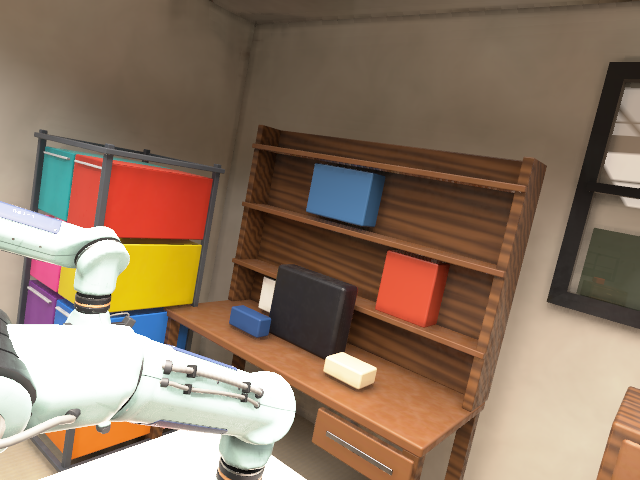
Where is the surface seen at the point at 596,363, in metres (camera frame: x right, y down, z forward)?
(1.212, 0.541, 2.085)

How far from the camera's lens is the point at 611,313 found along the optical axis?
2007mm

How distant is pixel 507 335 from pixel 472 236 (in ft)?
2.116

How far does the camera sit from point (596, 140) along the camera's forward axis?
205.3 centimetres

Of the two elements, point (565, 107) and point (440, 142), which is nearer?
point (565, 107)

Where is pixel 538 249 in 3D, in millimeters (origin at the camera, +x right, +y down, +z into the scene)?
(1028, 45, 2238)

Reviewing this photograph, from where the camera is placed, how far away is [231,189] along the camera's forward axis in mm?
3550

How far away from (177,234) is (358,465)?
131.2cm

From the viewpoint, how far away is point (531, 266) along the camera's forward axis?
2.256 m

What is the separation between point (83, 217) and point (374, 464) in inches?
61.34

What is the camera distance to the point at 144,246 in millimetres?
2158

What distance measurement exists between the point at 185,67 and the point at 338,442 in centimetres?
248.7

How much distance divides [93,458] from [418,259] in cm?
173.7

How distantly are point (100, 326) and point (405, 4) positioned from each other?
2597 mm

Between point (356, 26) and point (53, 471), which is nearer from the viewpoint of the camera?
point (53, 471)

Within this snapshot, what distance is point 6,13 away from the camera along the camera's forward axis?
228.1 cm

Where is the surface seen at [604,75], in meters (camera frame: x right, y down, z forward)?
(1.249, -0.722, 2.087)

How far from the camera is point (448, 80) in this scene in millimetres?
2526

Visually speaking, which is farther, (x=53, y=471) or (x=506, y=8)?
(x=506, y=8)

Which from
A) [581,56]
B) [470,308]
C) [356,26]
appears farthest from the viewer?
[356,26]

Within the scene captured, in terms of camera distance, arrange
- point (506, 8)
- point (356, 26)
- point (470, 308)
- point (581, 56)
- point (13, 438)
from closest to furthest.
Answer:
point (13, 438) → point (470, 308) → point (581, 56) → point (506, 8) → point (356, 26)

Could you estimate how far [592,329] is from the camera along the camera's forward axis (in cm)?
209.6

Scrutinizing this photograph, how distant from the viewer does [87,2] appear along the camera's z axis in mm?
2544
